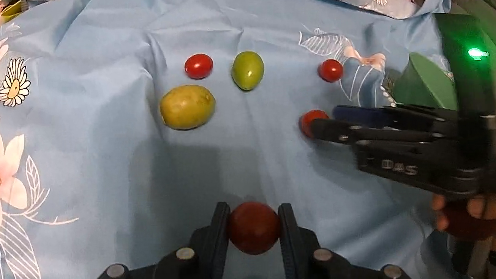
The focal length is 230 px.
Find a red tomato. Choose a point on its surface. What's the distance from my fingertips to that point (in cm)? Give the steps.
Where the fingertips would meet: pixel (256, 212), depth ≈ 13.1 cm
Red tomato: pixel (255, 227), depth ≈ 10.1 cm
Ahead = object depth - fingertip depth = 10.1 - 13.1 = -3.0 cm
Right of the fingertips ≈ 0.0 cm
Down from the fingertips ≈ -0.1 cm
Total distance = √(ahead² + right² + down²) = √((-3.0)² + 0.0² + (-0.1)²) = 3.0 cm
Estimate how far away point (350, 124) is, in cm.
16.6
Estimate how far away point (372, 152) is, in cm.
12.4
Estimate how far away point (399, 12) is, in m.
0.516
